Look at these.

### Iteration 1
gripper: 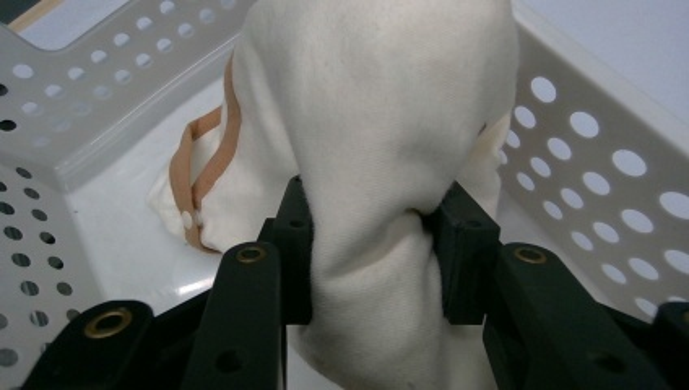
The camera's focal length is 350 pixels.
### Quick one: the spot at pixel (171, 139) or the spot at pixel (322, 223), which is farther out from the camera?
the spot at pixel (171, 139)

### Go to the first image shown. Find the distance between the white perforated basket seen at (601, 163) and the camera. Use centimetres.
10.0 cm


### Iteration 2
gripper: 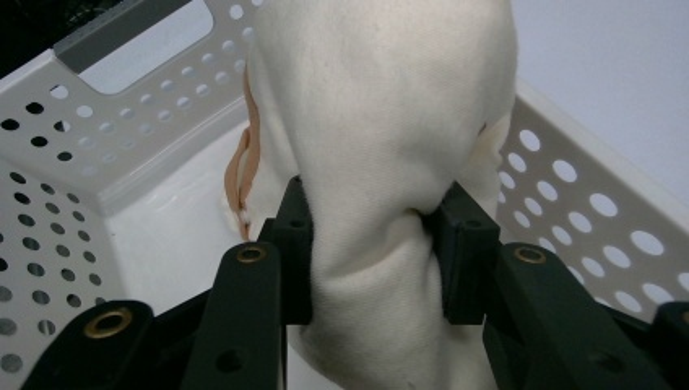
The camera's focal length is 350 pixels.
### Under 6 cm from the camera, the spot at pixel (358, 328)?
no

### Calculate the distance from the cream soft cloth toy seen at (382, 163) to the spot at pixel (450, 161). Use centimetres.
1.7 cm

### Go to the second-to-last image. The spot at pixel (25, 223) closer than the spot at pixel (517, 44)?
no

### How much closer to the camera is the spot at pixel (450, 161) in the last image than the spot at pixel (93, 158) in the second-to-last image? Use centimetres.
13.3 cm

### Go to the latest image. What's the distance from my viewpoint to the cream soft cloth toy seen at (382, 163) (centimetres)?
7.2 cm

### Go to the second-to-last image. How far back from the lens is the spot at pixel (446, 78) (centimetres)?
6.9 cm

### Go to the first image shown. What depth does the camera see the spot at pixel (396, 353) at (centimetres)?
8.0 cm

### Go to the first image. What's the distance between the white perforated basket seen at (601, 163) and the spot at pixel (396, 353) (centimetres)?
7.9 cm

